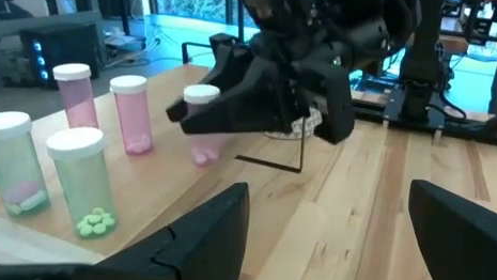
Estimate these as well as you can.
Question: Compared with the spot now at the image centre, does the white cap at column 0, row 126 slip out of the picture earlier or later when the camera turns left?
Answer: later

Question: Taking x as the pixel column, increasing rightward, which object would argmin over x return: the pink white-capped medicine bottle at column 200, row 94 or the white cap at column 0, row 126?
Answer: the white cap

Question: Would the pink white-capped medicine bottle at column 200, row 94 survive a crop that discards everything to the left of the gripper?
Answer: no

